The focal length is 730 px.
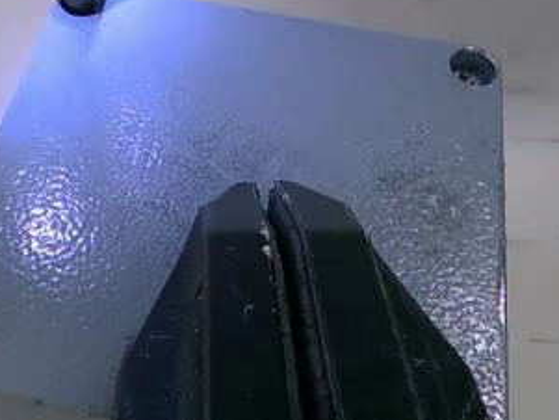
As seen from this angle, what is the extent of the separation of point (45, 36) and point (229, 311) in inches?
2.70

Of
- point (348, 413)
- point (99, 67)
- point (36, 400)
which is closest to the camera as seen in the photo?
point (348, 413)

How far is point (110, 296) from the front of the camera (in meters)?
0.095

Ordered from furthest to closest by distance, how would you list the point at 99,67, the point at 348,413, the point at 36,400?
the point at 99,67, the point at 36,400, the point at 348,413

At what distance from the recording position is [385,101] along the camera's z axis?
116 mm

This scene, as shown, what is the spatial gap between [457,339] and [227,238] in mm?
34

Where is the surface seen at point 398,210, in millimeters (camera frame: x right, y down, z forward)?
(17, 0, 106)

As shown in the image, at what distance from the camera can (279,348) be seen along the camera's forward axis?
66 millimetres

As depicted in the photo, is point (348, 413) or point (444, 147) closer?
point (348, 413)

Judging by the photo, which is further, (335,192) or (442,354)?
(335,192)

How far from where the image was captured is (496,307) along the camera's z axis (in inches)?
3.97

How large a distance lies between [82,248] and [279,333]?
41 mm

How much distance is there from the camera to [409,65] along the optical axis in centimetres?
12.1

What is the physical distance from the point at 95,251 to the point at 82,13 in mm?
44

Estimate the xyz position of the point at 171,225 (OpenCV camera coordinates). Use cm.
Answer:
(-1.5, 0.2, 10.2)

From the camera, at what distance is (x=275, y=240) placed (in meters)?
0.089

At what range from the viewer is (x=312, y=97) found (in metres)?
0.115

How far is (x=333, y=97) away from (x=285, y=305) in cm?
5.0

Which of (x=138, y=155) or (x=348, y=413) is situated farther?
(x=138, y=155)

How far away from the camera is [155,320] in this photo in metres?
0.078

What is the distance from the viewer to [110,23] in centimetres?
11.8

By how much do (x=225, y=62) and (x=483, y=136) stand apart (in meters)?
0.042

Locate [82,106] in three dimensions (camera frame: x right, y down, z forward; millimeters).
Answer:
(-30, -16, 109)
